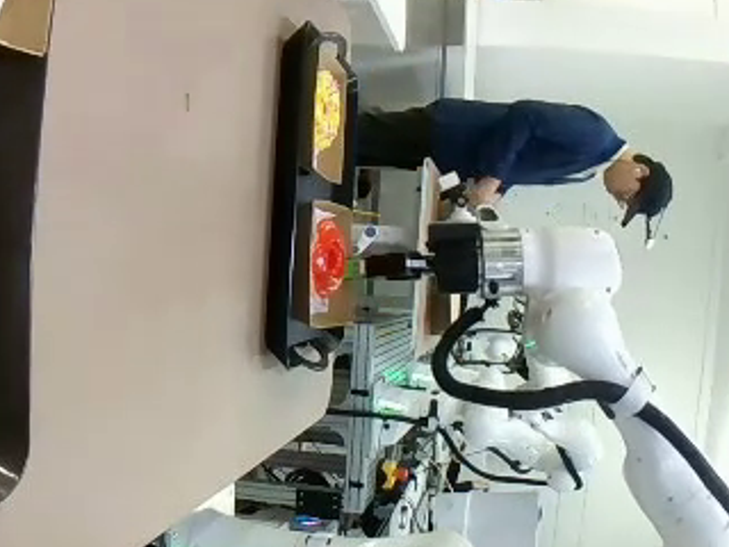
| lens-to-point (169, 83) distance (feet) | 2.1 |
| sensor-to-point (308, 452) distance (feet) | 9.1 |
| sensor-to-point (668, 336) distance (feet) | 15.3 |
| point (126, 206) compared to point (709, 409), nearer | point (126, 206) |
